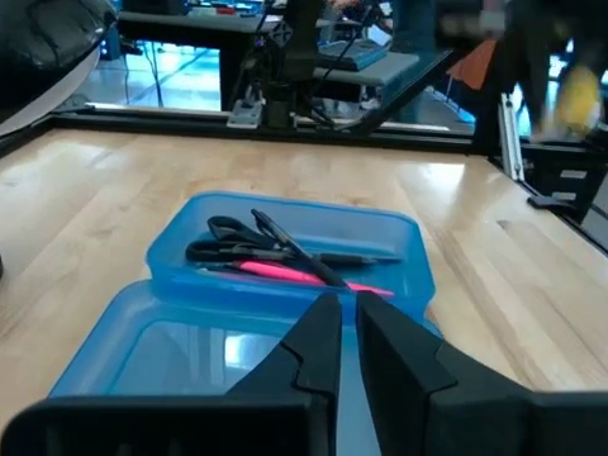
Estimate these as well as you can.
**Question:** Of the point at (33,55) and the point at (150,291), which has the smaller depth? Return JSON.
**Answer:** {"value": "point at (33,55)"}

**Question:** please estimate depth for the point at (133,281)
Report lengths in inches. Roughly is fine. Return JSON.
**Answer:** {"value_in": 13}

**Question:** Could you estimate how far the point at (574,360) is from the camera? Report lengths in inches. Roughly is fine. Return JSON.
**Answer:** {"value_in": 11}

